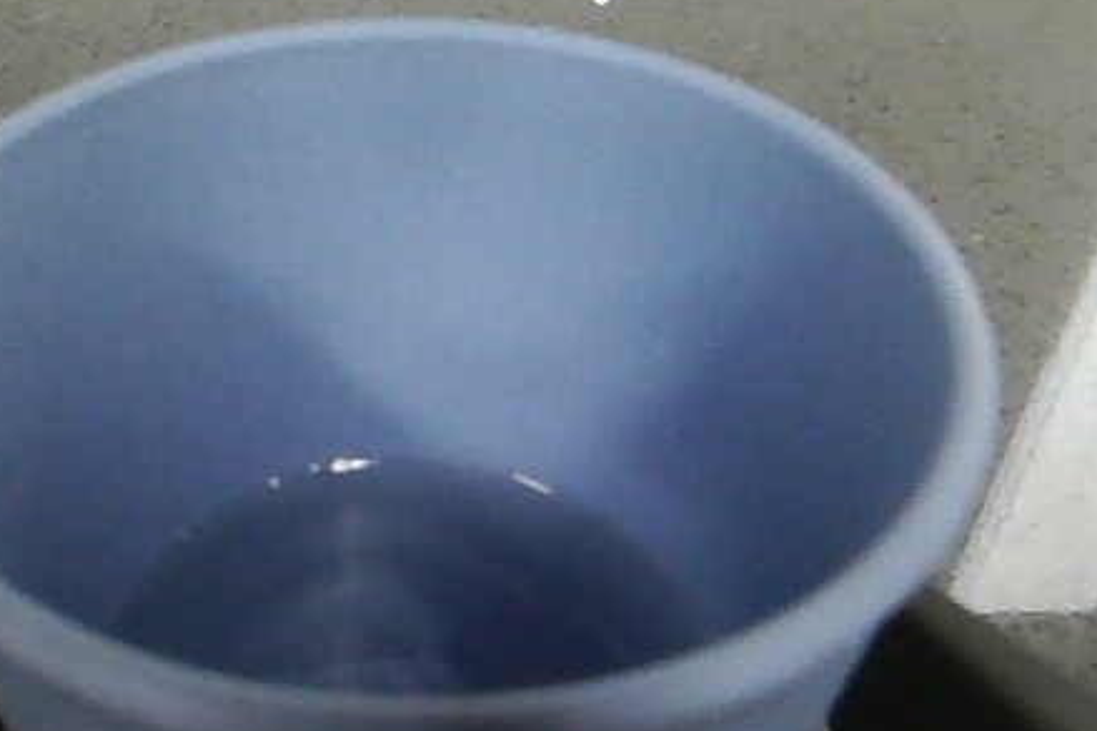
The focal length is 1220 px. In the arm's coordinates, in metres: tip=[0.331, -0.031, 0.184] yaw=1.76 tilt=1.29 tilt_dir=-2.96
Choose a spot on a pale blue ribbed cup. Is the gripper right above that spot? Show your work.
Pale blue ribbed cup: pixel (559, 256)
Going straight down, the gripper lands at: (440, 721)
Offset right in the image ≈ 0.013 m
Offset up in the image ≈ 0.031 m
Image right, in the arm's axes = (cos(yaw), sin(yaw)) = (cos(1.76), sin(1.76)) = (-0.188, 0.982)
Image up, in the arm's axes = (-sin(yaw), cos(yaw)) = (-0.982, -0.188)
Move = offset right · image right + offset up · image up = 0.013 · (-0.188, 0.982) + 0.031 · (-0.982, -0.188) = (-0.033, 0.007) m
New position = tip + move = (0.331, -0.031) + (-0.033, 0.007) = (0.298, -0.024) m
Distance to move = √((-0.033)² + 0.007²) = 0.034 m
Lined up (within 0.02 m)? 0.034 ≥ 0.02, so no
